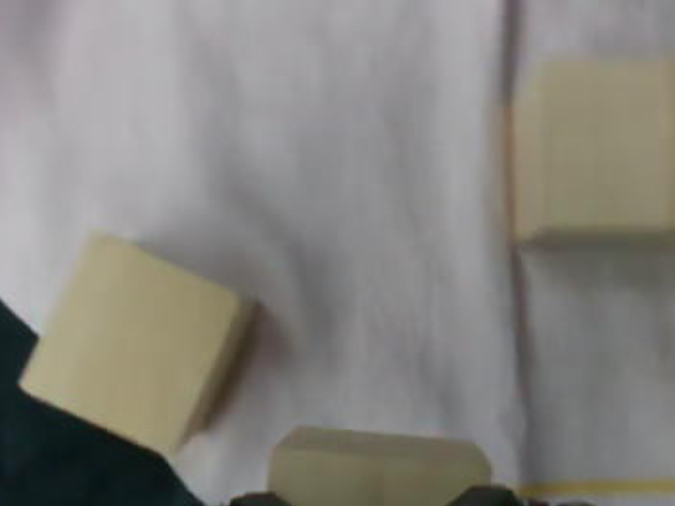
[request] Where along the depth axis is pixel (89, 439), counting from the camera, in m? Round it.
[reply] 0.36 m
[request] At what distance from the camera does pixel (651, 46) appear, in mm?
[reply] 366 mm
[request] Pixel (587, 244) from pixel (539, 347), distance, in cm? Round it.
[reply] 5 cm
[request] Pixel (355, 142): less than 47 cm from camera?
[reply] yes
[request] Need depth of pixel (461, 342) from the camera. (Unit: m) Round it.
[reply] 0.36 m
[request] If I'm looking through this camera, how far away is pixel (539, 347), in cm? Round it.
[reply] 36 cm
